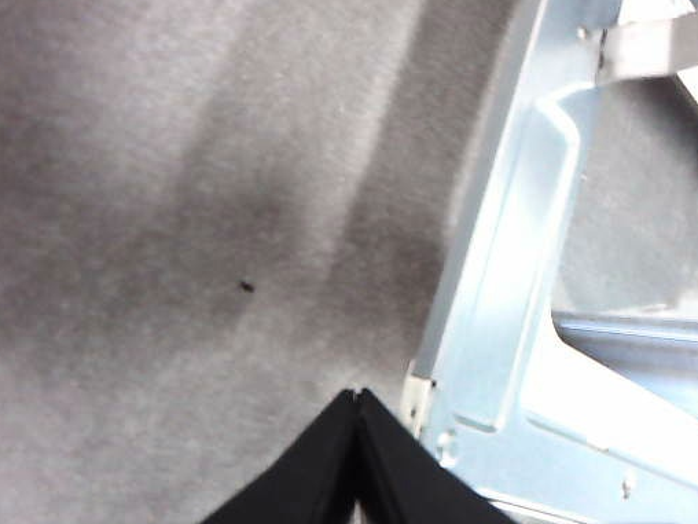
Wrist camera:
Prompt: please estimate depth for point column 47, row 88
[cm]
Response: ~12.4 centimeters

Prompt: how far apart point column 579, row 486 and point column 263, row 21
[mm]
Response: ~147 millimeters

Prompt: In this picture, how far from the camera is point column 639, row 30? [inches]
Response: ~6.9 inches

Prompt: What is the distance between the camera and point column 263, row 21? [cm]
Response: ~15.3 centimeters

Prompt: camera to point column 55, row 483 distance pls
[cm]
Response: ~12.7 centimeters

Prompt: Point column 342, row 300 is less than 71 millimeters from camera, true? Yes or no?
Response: no

